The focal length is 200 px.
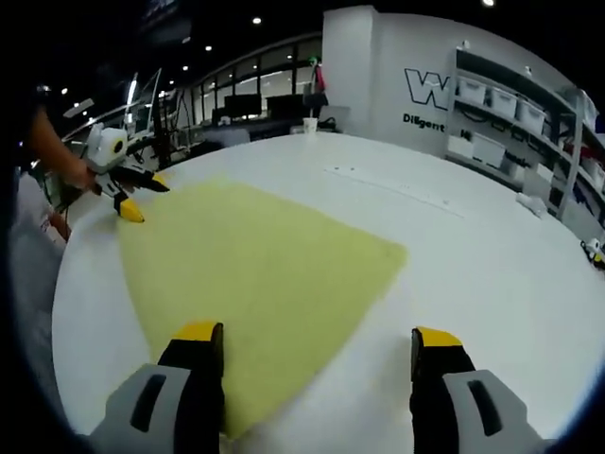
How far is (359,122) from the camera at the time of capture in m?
2.09

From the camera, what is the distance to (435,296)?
0.14 meters

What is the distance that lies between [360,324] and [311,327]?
34 mm

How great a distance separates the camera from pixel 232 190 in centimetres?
30.5

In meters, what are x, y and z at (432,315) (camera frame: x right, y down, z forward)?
(0.093, 0.062, 0.129)

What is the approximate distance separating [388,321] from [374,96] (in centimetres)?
261.9

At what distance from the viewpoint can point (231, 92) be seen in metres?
3.85

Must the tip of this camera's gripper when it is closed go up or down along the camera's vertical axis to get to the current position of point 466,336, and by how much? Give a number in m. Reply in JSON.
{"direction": "down", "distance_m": 0.023}

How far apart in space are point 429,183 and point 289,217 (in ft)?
1.10

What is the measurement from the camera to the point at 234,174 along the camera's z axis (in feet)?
1.23

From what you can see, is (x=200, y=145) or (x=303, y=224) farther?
(x=200, y=145)

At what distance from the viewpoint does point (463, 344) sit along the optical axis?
10.3cm

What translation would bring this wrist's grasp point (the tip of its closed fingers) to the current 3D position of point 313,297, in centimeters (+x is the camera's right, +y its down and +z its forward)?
(-1.2, -1.0, 1.7)

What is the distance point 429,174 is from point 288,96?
3.38 m

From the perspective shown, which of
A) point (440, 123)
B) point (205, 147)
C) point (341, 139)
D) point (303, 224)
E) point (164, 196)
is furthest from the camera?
point (205, 147)

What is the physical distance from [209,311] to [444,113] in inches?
104.33

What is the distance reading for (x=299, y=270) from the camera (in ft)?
0.55

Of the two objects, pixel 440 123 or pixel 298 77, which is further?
pixel 298 77

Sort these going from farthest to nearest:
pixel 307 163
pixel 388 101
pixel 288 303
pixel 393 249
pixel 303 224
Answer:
pixel 388 101 → pixel 307 163 → pixel 303 224 → pixel 393 249 → pixel 288 303

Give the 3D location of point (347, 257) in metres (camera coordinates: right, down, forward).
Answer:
(0.031, 0.020, 0.182)

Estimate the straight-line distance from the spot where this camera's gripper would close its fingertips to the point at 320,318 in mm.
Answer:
7

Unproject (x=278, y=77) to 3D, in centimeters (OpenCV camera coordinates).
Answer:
(-71.2, -320.9, 304.1)

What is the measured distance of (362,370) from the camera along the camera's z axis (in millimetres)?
100

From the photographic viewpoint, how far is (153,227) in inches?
8.45

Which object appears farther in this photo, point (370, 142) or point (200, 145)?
point (200, 145)

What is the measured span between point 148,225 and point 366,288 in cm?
29.6

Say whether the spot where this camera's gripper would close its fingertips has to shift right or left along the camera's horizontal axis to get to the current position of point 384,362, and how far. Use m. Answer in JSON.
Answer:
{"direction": "right", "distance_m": 0.033}
